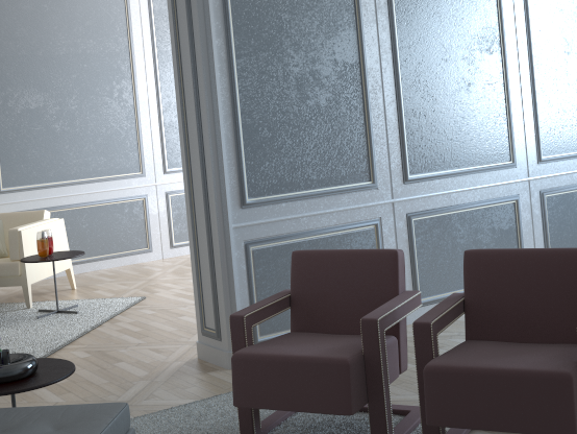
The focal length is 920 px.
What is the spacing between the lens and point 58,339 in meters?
5.30

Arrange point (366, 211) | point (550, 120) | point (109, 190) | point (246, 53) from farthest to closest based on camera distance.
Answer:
point (109, 190) > point (550, 120) > point (366, 211) > point (246, 53)

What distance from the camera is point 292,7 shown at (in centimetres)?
449

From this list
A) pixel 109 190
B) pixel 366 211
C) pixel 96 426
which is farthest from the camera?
pixel 109 190

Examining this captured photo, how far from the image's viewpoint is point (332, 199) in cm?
467

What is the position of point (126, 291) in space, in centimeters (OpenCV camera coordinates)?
(-117, 53, 672)

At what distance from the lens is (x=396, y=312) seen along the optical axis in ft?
10.7

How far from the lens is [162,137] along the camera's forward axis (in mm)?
8105

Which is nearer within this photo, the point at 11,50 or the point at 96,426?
the point at 96,426

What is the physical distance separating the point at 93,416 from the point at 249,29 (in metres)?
2.28

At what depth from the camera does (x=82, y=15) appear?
25.1 feet

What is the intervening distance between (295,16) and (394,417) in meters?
2.02

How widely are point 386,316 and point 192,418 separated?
99cm

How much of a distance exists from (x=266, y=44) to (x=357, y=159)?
0.78m

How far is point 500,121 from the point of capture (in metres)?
5.30

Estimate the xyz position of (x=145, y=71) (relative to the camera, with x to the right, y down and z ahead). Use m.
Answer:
(-1.26, -1.27, 8.01)

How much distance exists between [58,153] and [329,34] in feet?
12.1

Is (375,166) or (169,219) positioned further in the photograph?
(169,219)

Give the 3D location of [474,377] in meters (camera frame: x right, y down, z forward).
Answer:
(0.55, 0.47, 2.81)

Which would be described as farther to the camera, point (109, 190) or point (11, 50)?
point (109, 190)

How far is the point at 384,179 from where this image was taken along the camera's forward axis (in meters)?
4.85

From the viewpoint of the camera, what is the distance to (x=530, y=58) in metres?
5.41

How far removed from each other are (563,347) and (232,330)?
1128 mm
